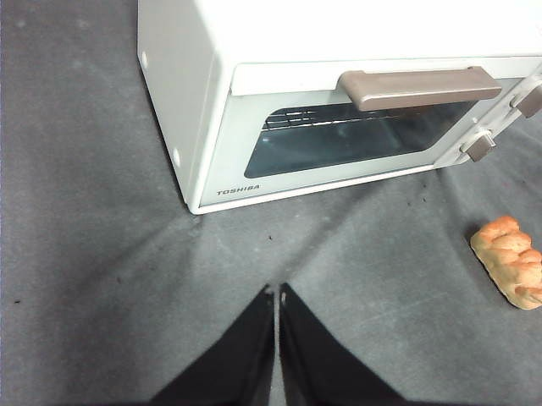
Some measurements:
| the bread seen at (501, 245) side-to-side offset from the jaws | 25.6 centimetres right. |
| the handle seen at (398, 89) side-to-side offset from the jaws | 7.9 centimetres right. |
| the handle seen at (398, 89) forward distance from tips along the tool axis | 14.9 centimetres. |
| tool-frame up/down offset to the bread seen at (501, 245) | 12.8 centimetres down. |
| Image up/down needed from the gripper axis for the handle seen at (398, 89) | Up. |
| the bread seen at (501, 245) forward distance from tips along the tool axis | 28.1 centimetres. |
